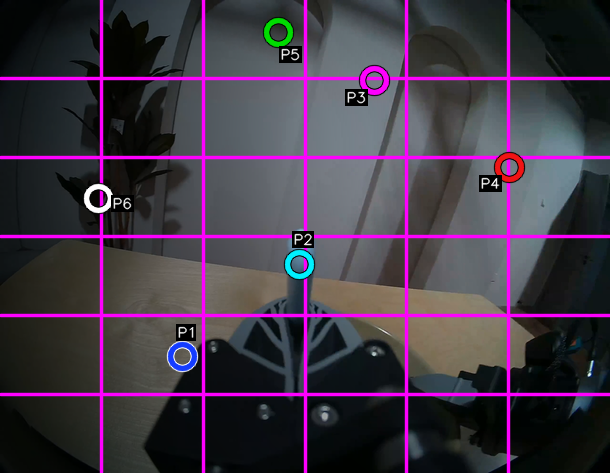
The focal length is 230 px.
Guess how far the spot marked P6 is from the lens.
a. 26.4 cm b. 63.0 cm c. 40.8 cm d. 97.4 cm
d
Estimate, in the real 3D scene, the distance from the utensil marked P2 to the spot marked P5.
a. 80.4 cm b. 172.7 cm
b
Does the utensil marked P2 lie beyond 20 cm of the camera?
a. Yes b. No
b
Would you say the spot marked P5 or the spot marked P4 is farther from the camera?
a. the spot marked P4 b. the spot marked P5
a
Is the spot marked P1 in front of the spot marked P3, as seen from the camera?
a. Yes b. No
a
